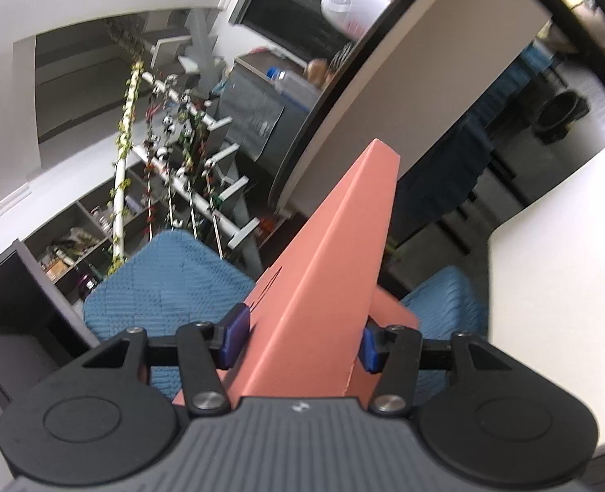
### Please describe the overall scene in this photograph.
A black and grey gripper at the bottom of the frame holds a salmon-pink object that tapers towards the top, in a tilted view of an indoor room. Blue textured seating and a pale surface lie beyond it. White rails hung with decorative strands, shelves of assorted items and a clear bottle with a blue cap are visible in the upper left.

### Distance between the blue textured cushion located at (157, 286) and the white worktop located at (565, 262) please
My estimate is 70.5 cm.

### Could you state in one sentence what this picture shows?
The picture shows a gripper with a tapering salmon-pink object between its fingers, in a furnished room with blue textured seating and cluttered shelves.

